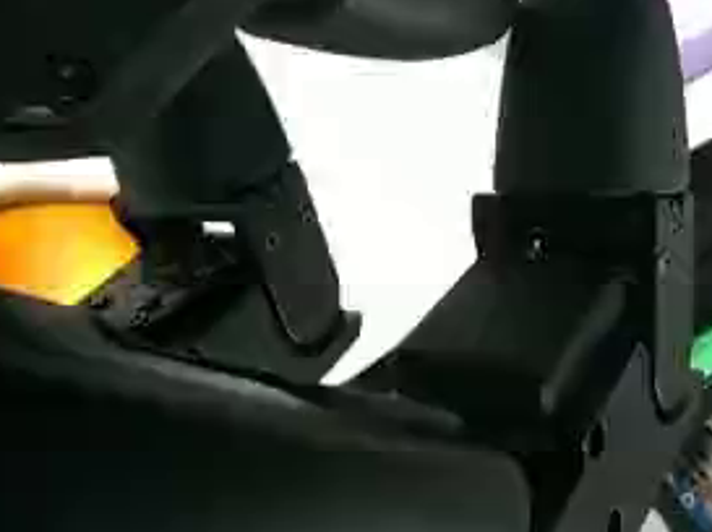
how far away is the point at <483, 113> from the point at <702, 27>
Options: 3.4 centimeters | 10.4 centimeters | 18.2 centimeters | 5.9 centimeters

10.4 centimeters

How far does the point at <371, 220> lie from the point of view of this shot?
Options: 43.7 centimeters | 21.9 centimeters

43.7 centimeters

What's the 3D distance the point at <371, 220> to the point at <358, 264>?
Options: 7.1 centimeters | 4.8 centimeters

4.8 centimeters

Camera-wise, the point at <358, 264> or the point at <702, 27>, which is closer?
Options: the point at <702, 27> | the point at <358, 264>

the point at <702, 27>

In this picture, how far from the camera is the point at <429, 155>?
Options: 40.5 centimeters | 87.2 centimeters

40.5 centimeters

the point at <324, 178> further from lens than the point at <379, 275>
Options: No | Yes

No

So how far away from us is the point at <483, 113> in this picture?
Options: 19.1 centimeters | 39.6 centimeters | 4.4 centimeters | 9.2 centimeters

39.6 centimeters

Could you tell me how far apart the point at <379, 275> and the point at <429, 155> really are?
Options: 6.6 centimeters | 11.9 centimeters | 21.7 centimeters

11.9 centimeters

